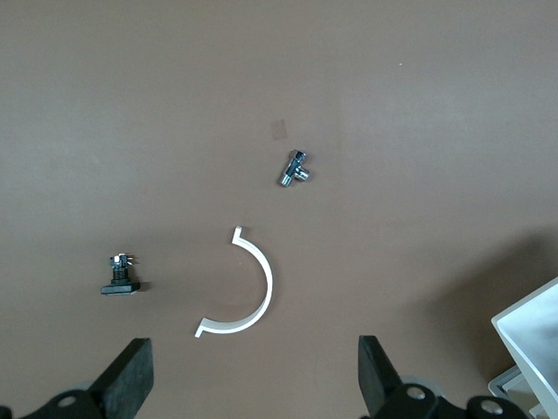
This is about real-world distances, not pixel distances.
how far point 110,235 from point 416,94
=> roughly 0.541m
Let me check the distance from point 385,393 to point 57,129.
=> roughly 0.612m
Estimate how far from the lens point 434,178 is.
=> roughly 0.562m
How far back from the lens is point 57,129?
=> roughly 0.550m
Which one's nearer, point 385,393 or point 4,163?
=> point 385,393
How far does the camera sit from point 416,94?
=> roughly 0.547m
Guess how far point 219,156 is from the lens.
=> roughly 0.556m
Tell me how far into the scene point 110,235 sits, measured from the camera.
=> roughly 0.569m
